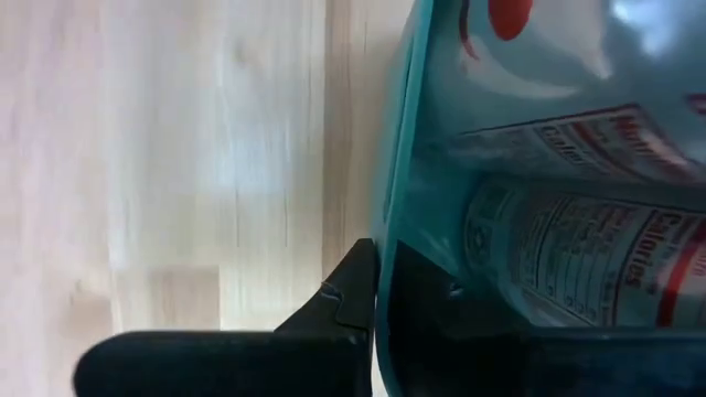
Query: What's the camera depth reading for pixel <154, 41>, in cm?
Result: 13.1 cm
Query: What's the camera depth reading for pixel <340, 247>, in cm?
Result: 14.9 cm
Query: What's the camera depth reading for pixel <468, 247>, in cm?
Result: 14.6 cm
Query: What's the camera depth reading for pixel <551, 114>, in cm?
Result: 8.5 cm
